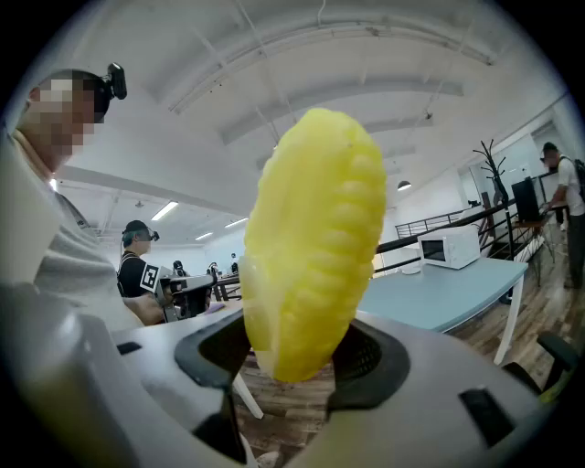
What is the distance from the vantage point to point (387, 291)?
77.6cm

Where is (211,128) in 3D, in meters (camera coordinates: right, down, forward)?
(-1.464, -1.980, 1.895)

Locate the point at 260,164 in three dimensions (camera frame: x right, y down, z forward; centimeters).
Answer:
(-92.3, -205.9, 357.2)

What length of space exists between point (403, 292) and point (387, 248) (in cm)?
54.7

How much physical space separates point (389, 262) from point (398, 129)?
697.4cm

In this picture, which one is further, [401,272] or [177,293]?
[401,272]

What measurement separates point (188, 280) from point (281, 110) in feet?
9.450

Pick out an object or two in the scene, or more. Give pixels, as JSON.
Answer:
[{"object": "corn cob", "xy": [315, 247]}]

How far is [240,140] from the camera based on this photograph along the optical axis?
96.66 inches

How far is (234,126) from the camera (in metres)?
2.074

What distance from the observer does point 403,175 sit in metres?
5.076

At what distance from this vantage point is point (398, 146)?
3539 mm

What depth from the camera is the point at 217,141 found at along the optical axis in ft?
7.038

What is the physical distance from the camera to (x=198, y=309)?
24.8 cm

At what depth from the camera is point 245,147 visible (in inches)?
106.99

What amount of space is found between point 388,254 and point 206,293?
30.741 feet

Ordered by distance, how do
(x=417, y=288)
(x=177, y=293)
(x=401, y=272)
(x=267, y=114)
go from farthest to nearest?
(x=267, y=114), (x=401, y=272), (x=417, y=288), (x=177, y=293)
